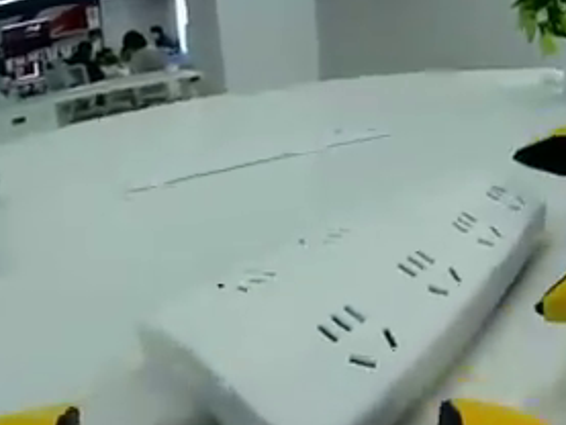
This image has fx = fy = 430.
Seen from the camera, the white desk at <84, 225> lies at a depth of twenty-nine centimetres.
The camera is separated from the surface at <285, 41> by two hundred seventy-five centimetres.
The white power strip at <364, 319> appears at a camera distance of thirteen centimetres.
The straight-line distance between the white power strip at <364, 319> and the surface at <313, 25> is three hundred centimetres.
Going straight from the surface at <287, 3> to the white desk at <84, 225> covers two hundred seventy-eight centimetres.
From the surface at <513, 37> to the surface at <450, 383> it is two hundred sixty centimetres.
